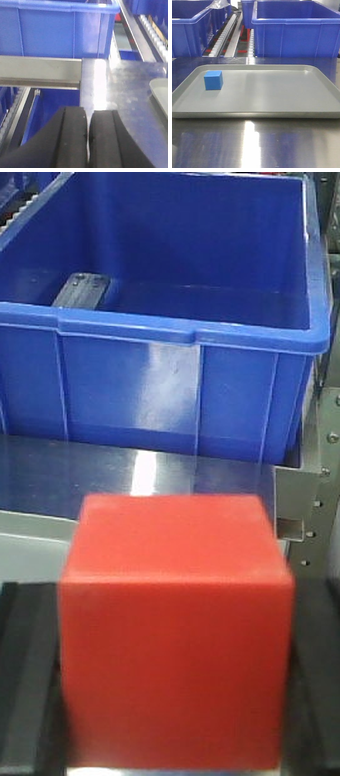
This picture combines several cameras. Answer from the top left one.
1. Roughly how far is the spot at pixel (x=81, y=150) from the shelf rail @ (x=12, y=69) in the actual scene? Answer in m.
0.558 metres
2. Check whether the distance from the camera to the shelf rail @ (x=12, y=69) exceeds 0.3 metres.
yes
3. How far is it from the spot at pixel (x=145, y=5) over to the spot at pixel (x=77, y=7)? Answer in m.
0.590 metres
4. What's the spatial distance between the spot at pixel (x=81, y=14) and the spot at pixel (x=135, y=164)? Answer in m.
0.498 metres
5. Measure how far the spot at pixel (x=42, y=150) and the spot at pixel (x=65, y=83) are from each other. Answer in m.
0.562 metres
